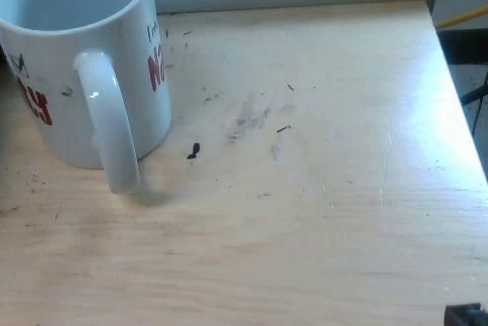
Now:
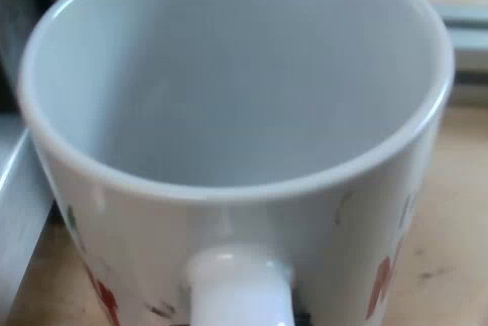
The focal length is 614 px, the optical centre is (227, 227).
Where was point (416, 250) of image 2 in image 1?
[202, 88]
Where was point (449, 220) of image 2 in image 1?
[220, 70]
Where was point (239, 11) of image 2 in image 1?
out of view
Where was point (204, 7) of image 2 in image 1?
out of view
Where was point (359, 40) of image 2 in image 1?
out of view
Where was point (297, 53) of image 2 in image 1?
out of view
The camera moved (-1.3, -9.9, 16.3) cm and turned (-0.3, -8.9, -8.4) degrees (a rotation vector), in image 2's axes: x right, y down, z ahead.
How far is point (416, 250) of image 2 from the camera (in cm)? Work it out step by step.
Match in image 1: (202, 88)
Lens distortion: small
With the camera's turn undone = (202, 88) rotated by (0.3, 8.9, 8.4) degrees = (318, 88)
Parallax in y = 88 − 250 = -162 px
Pixels from centre = 88 − 227 = -139 px
Depth = (focal length × move down − pixels from centre × move ahead) ÷ parallax = (614 × (-9.9) − (-139) × 16.3) ÷ (-162) = (-6078.6 − (-2265.7)) ÷ (-162) = -3812.9 ÷ (-162) = 23.5 cm
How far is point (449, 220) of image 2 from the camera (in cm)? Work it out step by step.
Match in image 1: (220, 70)
Lens distortion: small
With the camera's turn undone = (220, 70) rotated by (0.3, 8.9, 8.4) degrees = (339, 72)
Parallax in y = 72 − 220 = -148 px
Pixels from centre = 72 − 227 = -155 px
Depth = (focal length × move down − pixels from centre × move ahead) ÷ parallax = (614 × (-9.9) − (-155) × 16.3) ÷ (-148) = (-6078.6 − (-2526.5)) ÷ (-148) = -3552.1 ÷ (-148) = 24.0 cm
